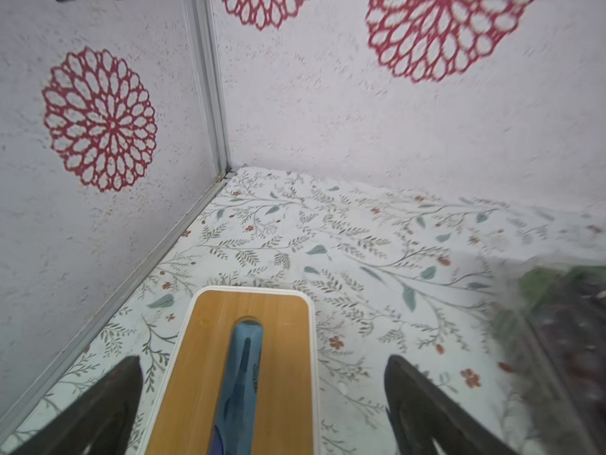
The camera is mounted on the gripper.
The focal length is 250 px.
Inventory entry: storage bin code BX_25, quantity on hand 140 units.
What's the range from the camera to the surface at (519, 38) (centimeters)?
Answer: 38.4 cm.
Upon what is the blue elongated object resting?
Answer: The tan, white-rimmed board.
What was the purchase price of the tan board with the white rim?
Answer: The photo cannot show that.
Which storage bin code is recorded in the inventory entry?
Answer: The recorded storage bin code is BX_25.
Say the depth of the surface at (305, 53). (in centimeters)
Answer: 43.9 cm.
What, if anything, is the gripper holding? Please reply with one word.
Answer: Nothing.
